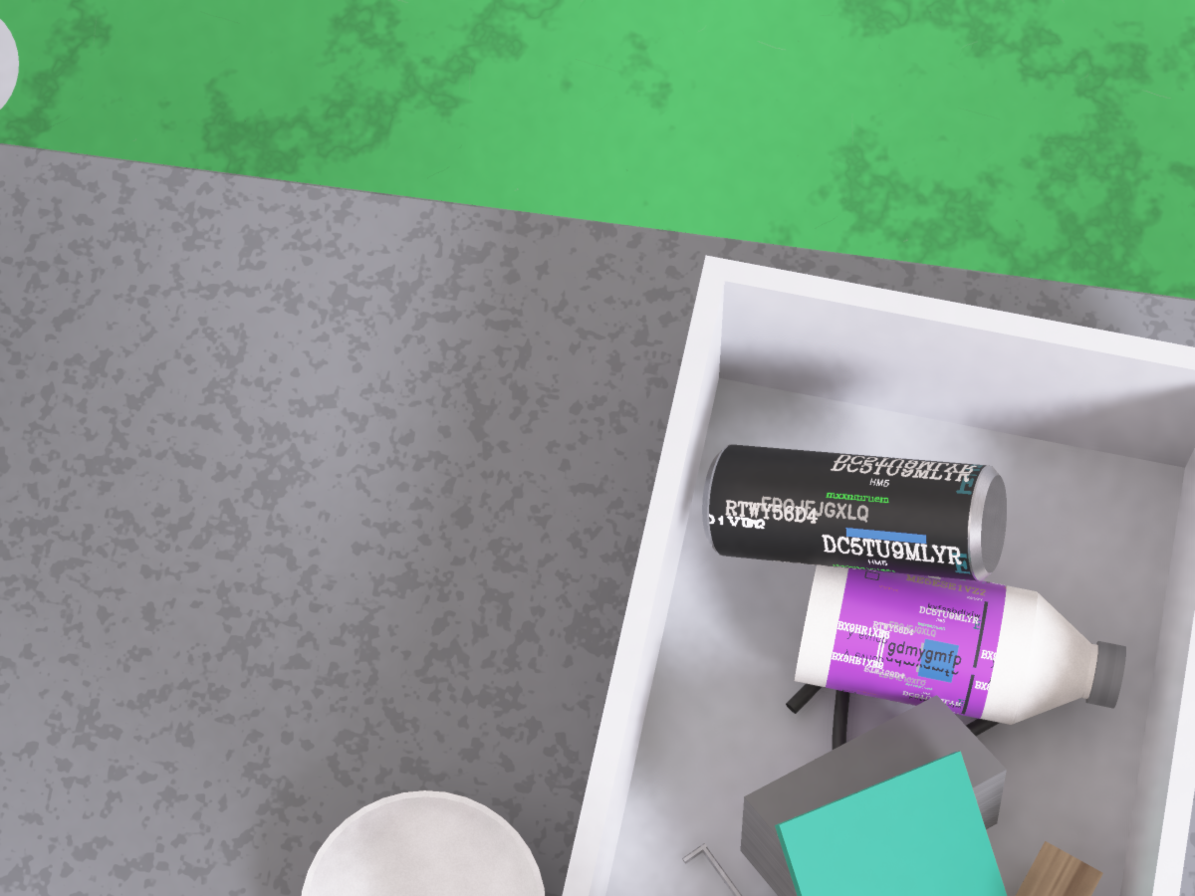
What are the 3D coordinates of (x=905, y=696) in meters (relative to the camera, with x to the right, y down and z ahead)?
(0.145, 0.117, 1.336)

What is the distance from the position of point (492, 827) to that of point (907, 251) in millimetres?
1104

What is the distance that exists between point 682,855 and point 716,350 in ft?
0.798

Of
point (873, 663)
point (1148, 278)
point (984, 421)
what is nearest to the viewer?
point (873, 663)

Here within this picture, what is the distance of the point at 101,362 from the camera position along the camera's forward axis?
1.456 meters

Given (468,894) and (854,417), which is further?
(854,417)

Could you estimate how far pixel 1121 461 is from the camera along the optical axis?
1.423 meters

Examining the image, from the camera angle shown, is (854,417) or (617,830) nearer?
(617,830)

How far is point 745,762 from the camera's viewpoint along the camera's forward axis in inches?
53.92

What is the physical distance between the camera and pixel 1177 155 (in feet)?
7.773

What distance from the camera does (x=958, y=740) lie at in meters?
1.311

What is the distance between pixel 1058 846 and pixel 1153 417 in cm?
21.1

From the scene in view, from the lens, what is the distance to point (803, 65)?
7.897ft

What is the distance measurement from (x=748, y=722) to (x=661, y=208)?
1.038m

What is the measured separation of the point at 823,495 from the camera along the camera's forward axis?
1.302 m

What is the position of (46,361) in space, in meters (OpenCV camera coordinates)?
(-0.283, -0.044, 1.457)

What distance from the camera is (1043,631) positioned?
4.339 ft
